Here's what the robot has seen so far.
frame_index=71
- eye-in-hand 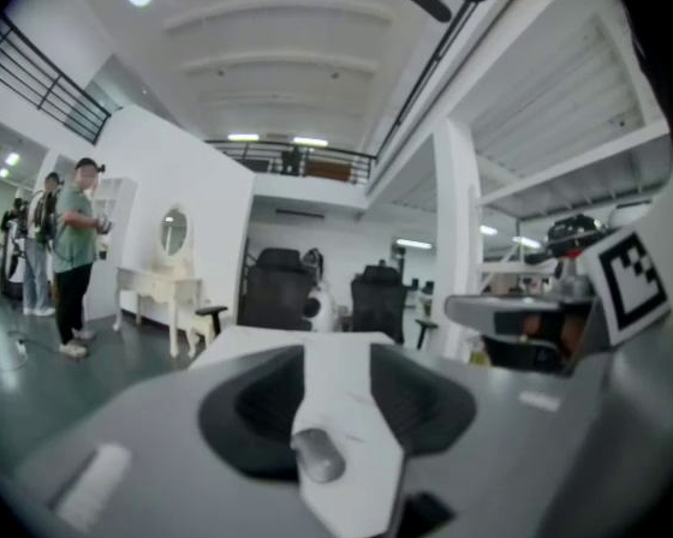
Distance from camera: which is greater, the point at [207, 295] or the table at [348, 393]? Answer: point at [207, 295]
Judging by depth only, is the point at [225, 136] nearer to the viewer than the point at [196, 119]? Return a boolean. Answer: false
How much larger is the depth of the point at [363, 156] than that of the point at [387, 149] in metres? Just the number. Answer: 1.32
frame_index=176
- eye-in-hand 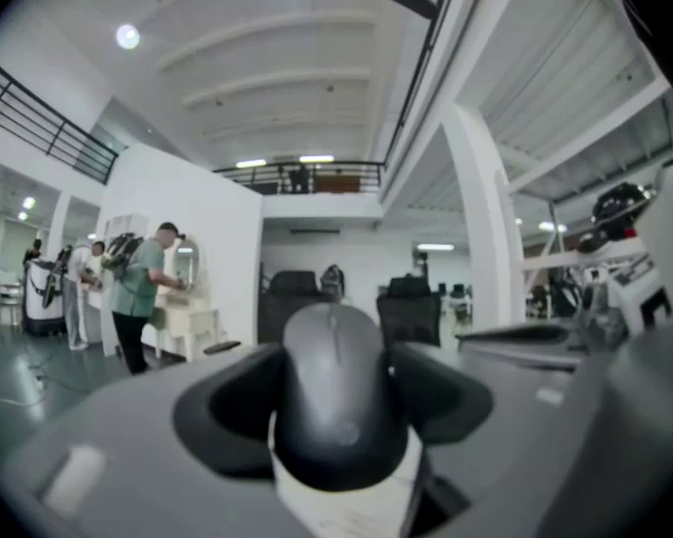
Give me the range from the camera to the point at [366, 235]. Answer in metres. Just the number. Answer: 4.33
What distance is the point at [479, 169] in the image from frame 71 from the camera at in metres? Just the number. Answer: 1.64
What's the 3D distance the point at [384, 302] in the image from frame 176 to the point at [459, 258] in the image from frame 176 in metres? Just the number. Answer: 5.25
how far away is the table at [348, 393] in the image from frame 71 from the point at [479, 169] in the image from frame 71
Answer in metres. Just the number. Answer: 2.54
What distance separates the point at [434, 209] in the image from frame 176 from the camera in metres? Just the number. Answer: 3.24
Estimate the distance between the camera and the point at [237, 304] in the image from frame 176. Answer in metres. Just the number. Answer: 1.70
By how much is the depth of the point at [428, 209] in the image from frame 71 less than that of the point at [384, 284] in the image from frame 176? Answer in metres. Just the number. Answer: 0.63
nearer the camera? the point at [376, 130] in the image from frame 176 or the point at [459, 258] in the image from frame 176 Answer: point at [376, 130] in the image from frame 176
